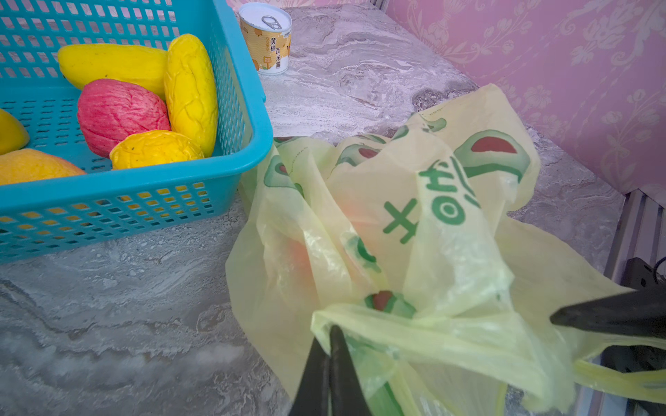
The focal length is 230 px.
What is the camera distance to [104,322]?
17.3 centimetres

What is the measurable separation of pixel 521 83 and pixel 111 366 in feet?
2.53

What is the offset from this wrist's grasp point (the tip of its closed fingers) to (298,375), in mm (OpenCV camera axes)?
(-21, 57, 63)

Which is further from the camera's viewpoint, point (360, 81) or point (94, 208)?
point (360, 81)

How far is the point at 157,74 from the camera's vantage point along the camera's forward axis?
0.798ft

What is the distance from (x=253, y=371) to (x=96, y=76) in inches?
11.66

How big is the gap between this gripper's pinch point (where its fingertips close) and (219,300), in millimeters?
141

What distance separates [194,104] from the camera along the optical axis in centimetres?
22.6

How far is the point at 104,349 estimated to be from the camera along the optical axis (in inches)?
6.49

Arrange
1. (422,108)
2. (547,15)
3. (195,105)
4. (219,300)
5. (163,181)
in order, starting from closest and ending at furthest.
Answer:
1. (163,181)
2. (219,300)
3. (195,105)
4. (422,108)
5. (547,15)

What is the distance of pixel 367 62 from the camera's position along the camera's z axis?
0.46 m

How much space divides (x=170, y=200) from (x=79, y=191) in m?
0.05

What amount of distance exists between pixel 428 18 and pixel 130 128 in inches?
28.06

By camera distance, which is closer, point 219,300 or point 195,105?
point 219,300

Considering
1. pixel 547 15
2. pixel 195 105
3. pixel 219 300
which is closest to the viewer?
pixel 219 300

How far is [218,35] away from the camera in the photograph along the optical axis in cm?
23.0

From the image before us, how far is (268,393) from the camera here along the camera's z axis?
174 millimetres

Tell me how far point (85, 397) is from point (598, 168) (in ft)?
2.64

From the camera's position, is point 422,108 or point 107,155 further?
point 422,108

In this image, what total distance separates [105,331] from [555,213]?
1.806 feet

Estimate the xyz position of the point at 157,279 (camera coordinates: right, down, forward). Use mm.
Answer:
(-144, 59, 194)

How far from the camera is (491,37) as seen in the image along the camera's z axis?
531 millimetres

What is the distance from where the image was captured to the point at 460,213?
0.09 m

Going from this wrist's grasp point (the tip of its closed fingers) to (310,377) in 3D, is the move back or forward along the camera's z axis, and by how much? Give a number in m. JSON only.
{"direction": "back", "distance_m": 0.026}

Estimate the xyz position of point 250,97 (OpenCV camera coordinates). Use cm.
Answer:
(-6.1, -7.5, 17.7)

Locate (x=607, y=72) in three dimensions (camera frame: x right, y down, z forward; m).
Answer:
(0.507, -0.225, 0.428)

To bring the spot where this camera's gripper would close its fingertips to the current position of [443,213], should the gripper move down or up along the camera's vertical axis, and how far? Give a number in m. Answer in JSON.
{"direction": "up", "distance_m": 0.047}
